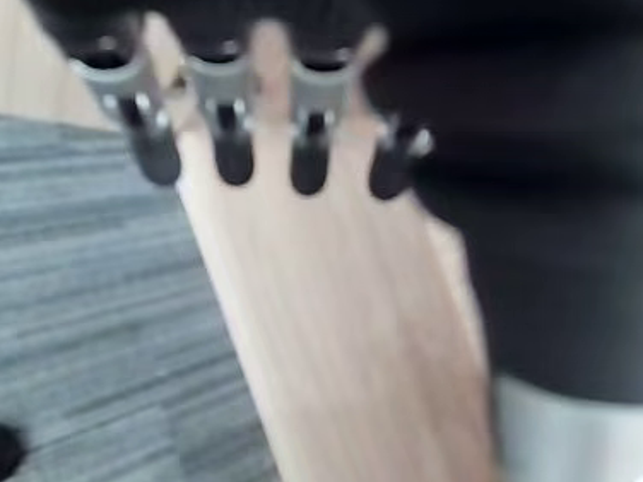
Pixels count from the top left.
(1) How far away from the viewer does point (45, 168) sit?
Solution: About 591 millimeters
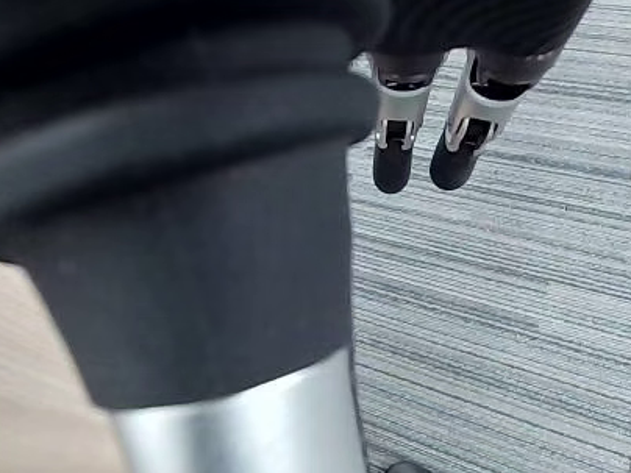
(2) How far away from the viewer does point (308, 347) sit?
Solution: About 64 millimeters
